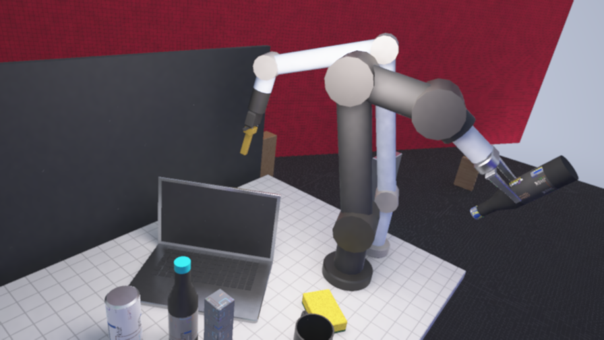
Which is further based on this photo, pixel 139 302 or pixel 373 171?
pixel 373 171

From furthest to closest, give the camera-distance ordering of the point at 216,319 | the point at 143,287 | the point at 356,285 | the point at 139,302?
1. the point at 356,285
2. the point at 143,287
3. the point at 139,302
4. the point at 216,319

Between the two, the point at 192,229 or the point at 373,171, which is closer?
the point at 192,229

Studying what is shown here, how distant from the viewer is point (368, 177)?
979 mm

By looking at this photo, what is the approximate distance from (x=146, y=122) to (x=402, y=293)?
877 mm

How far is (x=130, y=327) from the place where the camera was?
819 mm

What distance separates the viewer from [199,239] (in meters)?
1.133

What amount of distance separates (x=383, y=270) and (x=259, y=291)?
1.252ft

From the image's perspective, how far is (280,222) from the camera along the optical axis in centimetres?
134.3

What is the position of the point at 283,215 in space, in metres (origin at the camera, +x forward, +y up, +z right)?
(1.382, -0.158, -0.064)

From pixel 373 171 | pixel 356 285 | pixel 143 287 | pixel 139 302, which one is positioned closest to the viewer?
pixel 139 302

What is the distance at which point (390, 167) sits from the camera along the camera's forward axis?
1.116 metres

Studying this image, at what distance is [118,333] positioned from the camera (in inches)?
32.08

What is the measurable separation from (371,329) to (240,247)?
0.414 meters

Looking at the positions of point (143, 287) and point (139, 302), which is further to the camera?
point (143, 287)

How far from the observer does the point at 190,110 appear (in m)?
1.280

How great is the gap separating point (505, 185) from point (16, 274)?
47.66 inches

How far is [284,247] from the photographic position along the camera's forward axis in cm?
122.2

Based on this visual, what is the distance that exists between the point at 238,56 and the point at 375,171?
1.712m

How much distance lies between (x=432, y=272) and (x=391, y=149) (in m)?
0.405

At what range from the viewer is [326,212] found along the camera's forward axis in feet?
4.698

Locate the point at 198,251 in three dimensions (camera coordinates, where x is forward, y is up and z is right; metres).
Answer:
(1.138, -0.232, -0.296)

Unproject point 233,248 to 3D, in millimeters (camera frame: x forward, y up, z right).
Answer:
(1133, -223, -195)
